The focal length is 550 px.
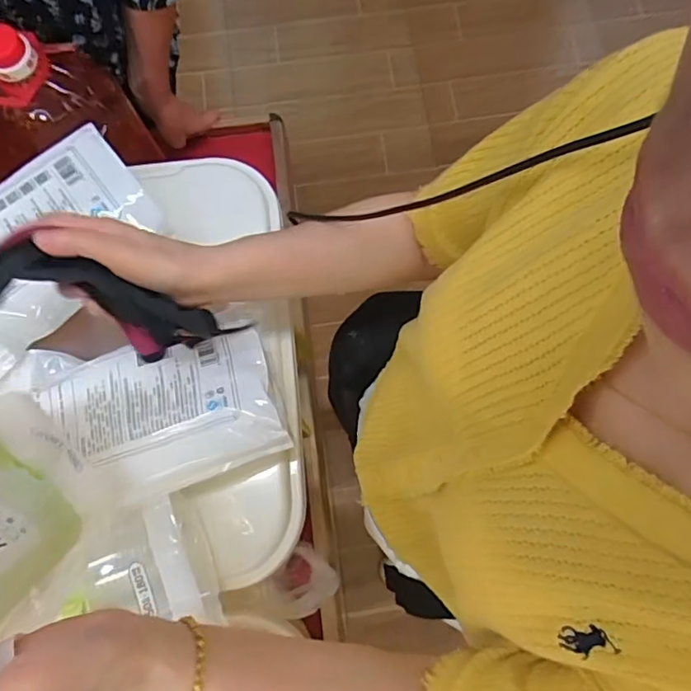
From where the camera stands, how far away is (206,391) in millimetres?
466

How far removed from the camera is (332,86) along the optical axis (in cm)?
178.8

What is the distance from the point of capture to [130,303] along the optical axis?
1.295 feet

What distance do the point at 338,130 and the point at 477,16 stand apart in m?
0.617

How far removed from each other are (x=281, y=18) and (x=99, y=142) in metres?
1.577

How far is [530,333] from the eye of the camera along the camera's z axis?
0.297m

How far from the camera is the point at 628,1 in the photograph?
6.127 ft

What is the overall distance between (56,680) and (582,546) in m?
0.234

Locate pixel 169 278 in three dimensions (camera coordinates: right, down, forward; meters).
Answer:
(-0.125, -0.048, 0.392)

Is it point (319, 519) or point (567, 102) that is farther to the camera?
point (319, 519)

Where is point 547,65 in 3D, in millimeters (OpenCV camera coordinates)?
(617, -853, 1690)

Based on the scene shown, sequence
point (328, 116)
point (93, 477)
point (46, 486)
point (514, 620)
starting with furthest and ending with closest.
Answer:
point (328, 116)
point (93, 477)
point (46, 486)
point (514, 620)

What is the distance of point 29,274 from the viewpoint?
377 mm

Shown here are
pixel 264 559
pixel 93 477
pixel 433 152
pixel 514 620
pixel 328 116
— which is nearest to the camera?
pixel 514 620

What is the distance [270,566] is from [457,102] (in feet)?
5.330

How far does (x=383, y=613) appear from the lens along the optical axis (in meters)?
1.421

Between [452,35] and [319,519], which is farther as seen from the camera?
[452,35]

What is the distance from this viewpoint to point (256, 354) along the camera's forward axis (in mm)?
480

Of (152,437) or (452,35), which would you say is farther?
(452,35)

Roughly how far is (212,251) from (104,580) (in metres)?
0.287

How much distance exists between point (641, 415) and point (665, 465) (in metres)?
0.024

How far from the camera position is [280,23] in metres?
1.845

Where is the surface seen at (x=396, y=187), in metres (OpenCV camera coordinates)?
(0.146, -0.454, 1.596)
